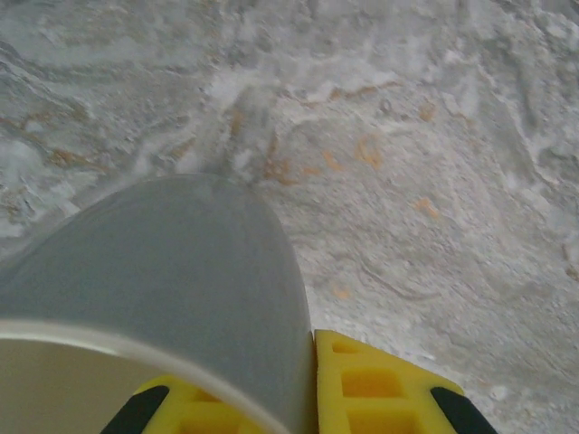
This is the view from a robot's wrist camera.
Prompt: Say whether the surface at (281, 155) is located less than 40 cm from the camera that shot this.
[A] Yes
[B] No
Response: A

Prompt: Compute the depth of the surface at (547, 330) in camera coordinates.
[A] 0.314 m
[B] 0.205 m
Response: B

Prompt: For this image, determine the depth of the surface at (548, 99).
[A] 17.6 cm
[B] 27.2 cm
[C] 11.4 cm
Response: A

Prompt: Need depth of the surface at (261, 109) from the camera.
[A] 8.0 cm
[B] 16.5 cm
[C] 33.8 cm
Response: B

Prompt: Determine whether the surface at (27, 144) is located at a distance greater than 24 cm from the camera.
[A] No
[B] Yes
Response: A

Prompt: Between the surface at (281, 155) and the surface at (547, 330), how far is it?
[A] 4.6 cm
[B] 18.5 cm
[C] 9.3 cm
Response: B

